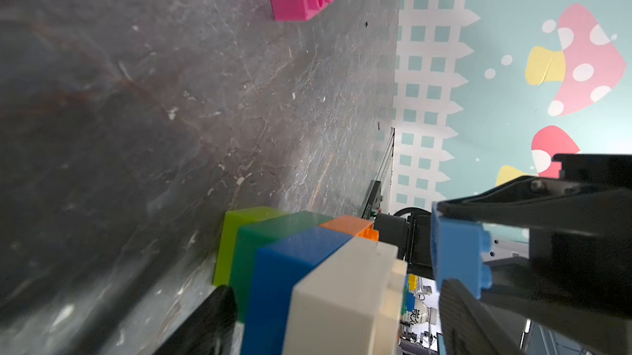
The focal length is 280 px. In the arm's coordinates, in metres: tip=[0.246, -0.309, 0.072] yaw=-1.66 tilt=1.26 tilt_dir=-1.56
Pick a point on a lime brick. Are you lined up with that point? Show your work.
Lime brick: at (230, 244)
Where the gripper would land if it went straight down: (239, 273)
Offset right in the image: about 0.013 m (as if seen from straight overhead; perspective puts the point's pixel left of the landing spot)
Offset up in the image: about -0.001 m
Image right, in the arm's axes = (cos(yaw), sin(yaw)) = (cos(-1.66), sin(-1.66)) = (-0.089, -0.996)
Image up, in the arm's axes = (-sin(yaw), cos(yaw)) = (0.996, -0.089)
Move = offset right * image right + offset up * image up = 0.013 * (-0.089, -0.996) + (-0.001) * (0.996, -0.089) = (-0.002, -0.013) m
New position = tip + move = (0.246, -0.309) + (-0.002, -0.013) = (0.244, -0.322) m
Length of the move = sqrt((-0.002)^2 + (-0.013)^2) = 0.013 m
Lined up (within 0.02 m)? 0.013 < 0.02, so yes
